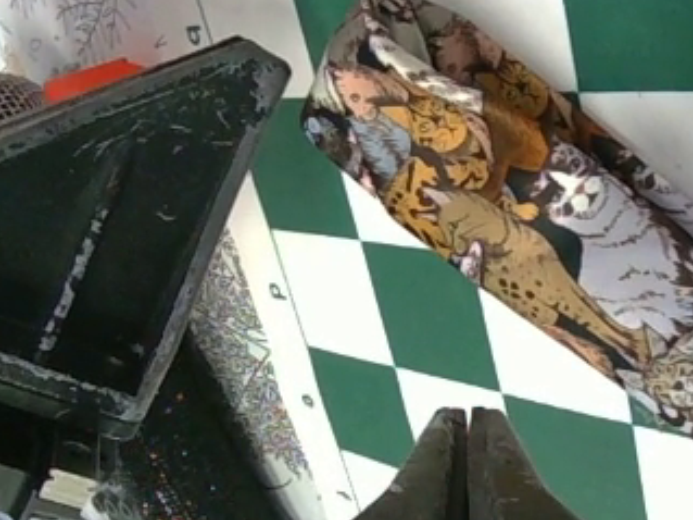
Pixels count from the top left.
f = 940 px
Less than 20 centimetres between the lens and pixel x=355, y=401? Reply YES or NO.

NO

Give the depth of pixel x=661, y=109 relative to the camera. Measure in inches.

~6 inches

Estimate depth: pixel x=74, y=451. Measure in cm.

~20 centimetres

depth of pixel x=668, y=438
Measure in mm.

~193 millimetres

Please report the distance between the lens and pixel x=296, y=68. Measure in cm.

~23 centimetres

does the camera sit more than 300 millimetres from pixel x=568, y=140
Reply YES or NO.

NO

